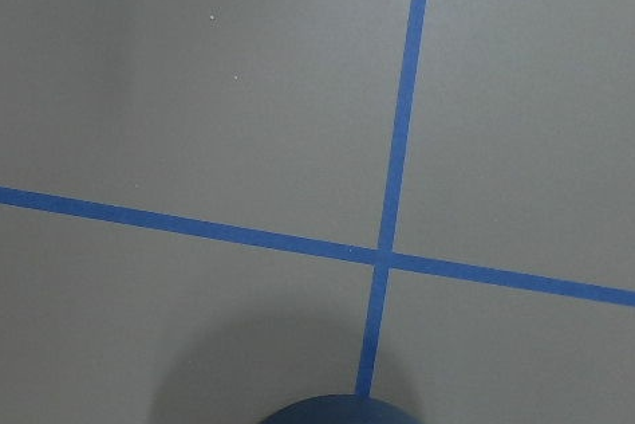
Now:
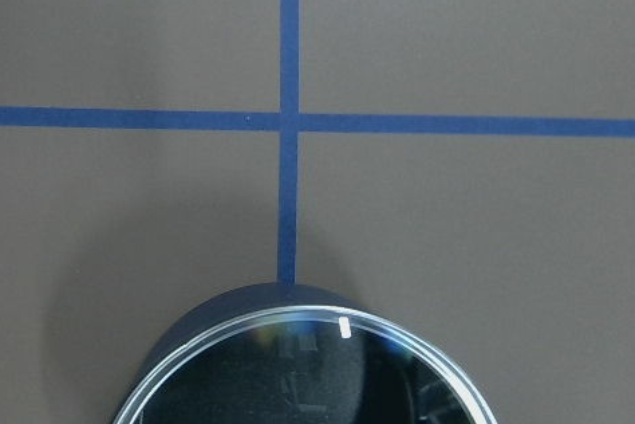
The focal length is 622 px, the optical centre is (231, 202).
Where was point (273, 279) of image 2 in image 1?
[352, 391]
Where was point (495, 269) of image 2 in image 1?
[535, 405]
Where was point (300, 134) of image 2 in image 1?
[390, 270]
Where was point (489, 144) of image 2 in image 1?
[543, 300]
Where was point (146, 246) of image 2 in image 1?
[249, 346]
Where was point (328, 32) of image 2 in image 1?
[425, 189]
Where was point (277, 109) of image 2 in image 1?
[375, 246]
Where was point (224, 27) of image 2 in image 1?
[341, 173]
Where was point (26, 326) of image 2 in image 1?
[136, 402]
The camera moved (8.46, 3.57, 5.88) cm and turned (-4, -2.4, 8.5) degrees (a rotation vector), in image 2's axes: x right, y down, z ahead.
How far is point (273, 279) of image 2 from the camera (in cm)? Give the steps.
Match in image 1: (352, 391)
Lens distortion: small
Corrected for the turn = (352, 391) rotated by (4, 2.4, -8.5) degrees = (400, 325)
Parallax in x = 400 - 273 = 127 px
Pixels from centre = 400 - 231 = 169 px
Depth = (focal length · move right - pixels from centre · move ahead) / parallax = (622 · 8.46 - 169 · 5.88) / 127 = (5262.12 - 993.72) / 127 = 4268.4 / 127 = 33.6 cm
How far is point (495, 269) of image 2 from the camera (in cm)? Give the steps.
Match in image 1: (535, 405)
Lens distortion: small
Corrected for the turn = (535, 405) rotated by (4, 2.4, -8.5) degrees = (586, 313)
Parallax in x = 586 - 495 = 91 px
Pixels from centre = 586 - 231 = 355 px
Depth = (focal length · move right - pixels from centre · move ahead) / parallax = (622 · 8.46 - 355 · 5.88) / 91 = (5262.12 - 2087.4) / 91 = 3174.72 / 91 = 34.9 cm
